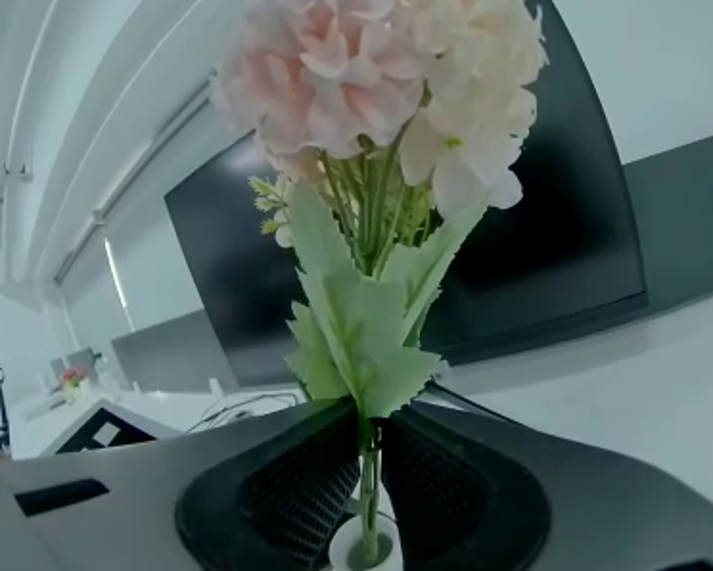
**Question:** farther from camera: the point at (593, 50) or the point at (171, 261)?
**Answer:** the point at (171, 261)

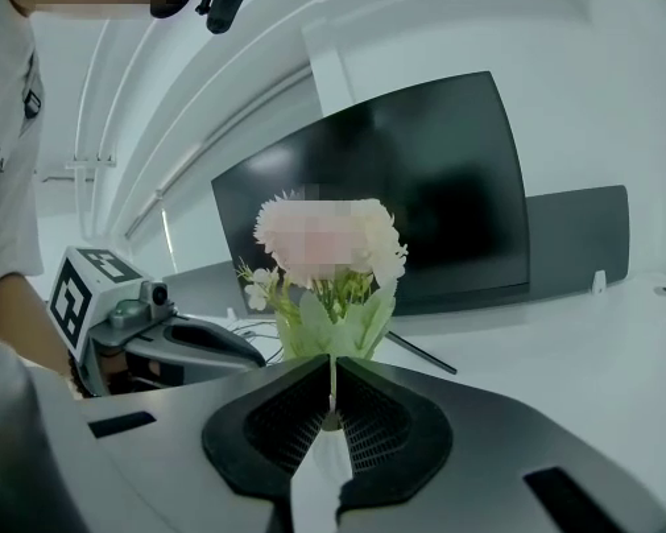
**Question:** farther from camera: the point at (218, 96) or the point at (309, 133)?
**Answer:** the point at (218, 96)

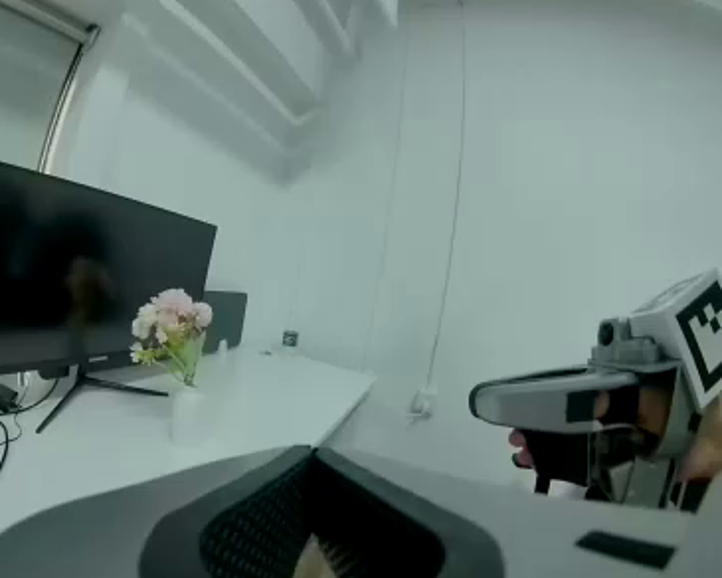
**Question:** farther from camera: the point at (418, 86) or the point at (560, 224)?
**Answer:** the point at (418, 86)

